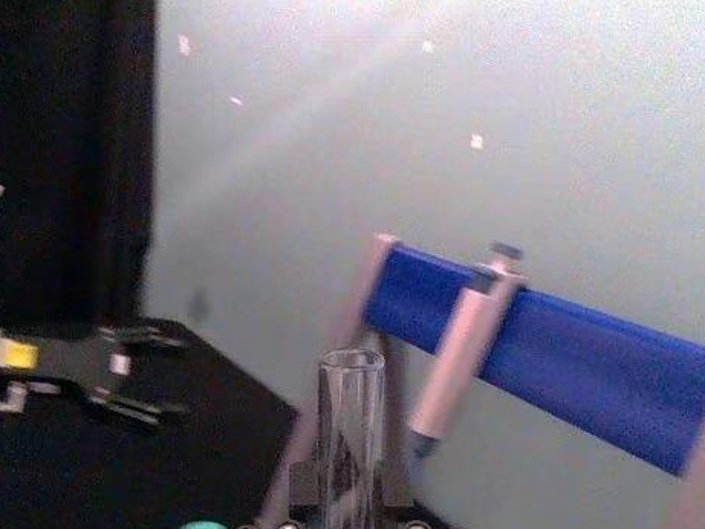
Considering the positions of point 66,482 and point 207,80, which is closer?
point 66,482

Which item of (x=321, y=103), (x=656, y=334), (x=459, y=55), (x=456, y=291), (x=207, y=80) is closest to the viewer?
(x=656, y=334)

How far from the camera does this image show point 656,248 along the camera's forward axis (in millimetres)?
443

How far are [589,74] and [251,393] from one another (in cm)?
53.9

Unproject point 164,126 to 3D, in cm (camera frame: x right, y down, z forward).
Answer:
(-32.1, -23.6, 102.0)

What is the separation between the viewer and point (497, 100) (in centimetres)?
53.7

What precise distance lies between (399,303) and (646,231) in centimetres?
18.6

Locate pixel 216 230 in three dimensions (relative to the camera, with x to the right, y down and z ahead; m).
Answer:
(-0.206, -0.051, 0.902)

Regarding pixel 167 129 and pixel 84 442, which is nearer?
pixel 84 442

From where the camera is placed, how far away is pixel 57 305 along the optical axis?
1.020m

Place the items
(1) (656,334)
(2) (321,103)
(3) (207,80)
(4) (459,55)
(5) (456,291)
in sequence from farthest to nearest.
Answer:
(3) (207,80) > (2) (321,103) > (4) (459,55) > (5) (456,291) > (1) (656,334)

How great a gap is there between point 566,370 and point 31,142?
89.5 centimetres

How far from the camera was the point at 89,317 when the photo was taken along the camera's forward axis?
106.2 centimetres

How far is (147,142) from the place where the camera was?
3.397 ft

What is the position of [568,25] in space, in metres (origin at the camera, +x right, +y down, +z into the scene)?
(0.169, -0.188, 0.489)

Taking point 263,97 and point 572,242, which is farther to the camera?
point 263,97

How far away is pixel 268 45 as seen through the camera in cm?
78.9

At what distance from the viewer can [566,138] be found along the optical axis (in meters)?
0.491

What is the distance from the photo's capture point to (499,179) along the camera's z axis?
0.539 meters

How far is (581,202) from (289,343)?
1.372ft

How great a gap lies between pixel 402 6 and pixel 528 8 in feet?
0.482

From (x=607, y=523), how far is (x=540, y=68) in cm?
36.8

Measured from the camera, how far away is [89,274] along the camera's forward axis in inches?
41.17
